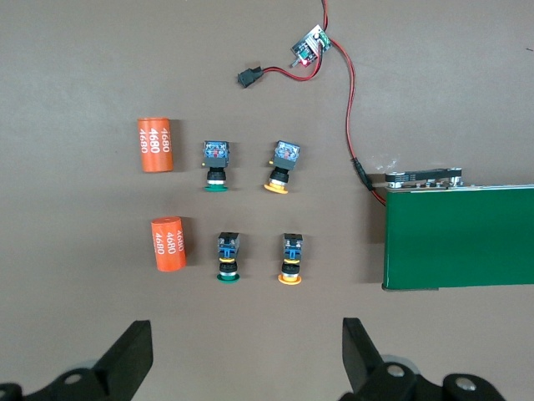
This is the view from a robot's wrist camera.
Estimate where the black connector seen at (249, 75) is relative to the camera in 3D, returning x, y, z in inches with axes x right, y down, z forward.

(-1.2, -7.5, 18.9)

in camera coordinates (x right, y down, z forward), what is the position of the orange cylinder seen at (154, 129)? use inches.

(-6.6, -4.3, 18.6)

